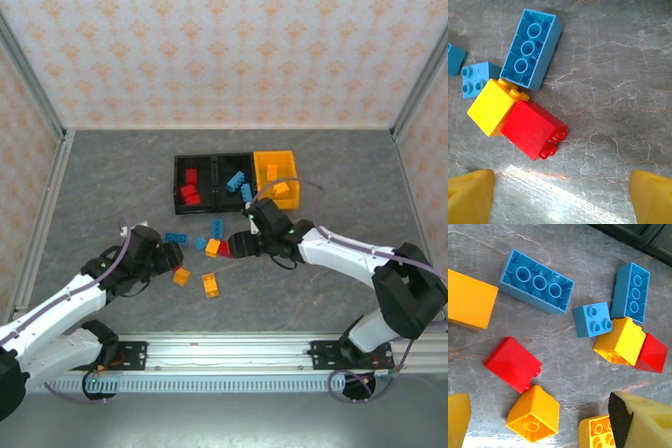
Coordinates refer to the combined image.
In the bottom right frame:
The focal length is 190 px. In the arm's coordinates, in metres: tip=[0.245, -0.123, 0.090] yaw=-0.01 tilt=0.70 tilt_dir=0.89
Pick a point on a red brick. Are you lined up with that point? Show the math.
Red brick: at (513, 362)
Where the gripper would land, going straight down: (501, 381)
Error right in the picture ~ 0.010 m
Error up in the picture ~ 0.014 m
Picture right, in the arm's axes = (cos(yaw), sin(yaw)) = (cos(-0.01), sin(-0.01)) = (1.000, -0.010)
Picture up, in the arm's axes = (-sin(yaw), cos(yaw)) = (0.010, 1.000)
Move = error right * picture right + error up * picture up = 0.010 * (1.000, -0.010) + 0.014 * (0.010, 1.000) = (0.010, 0.014) m
Goal = tip + move = (0.245, -0.123) + (0.010, 0.014) = (0.255, -0.109) m
Distance to move = sqrt(0.010**2 + 0.014**2) = 0.017 m
Lined up (within 0.02 m)? 0.017 < 0.02, so yes
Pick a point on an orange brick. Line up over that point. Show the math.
Orange brick: at (533, 414)
Where the gripper would land, going straight down: (501, 381)
Error right in the picture ~ 0.020 m
Error up in the picture ~ -0.024 m
Picture right, in the arm's axes = (cos(yaw), sin(yaw)) = (cos(-0.01), sin(-0.01)) = (1.000, -0.010)
Picture up, in the arm's axes = (-sin(yaw), cos(yaw)) = (0.010, 1.000)
Move = error right * picture right + error up * picture up = 0.020 * (1.000, -0.010) + (-0.024) * (0.010, 1.000) = (0.020, -0.024) m
Goal = tip + move = (0.245, -0.123) + (0.020, -0.024) = (0.265, -0.147) m
Distance to move = sqrt(0.020**2 + (-0.024)**2) = 0.031 m
Lined up to begin with (within 0.02 m)? 0.031 >= 0.02, so no
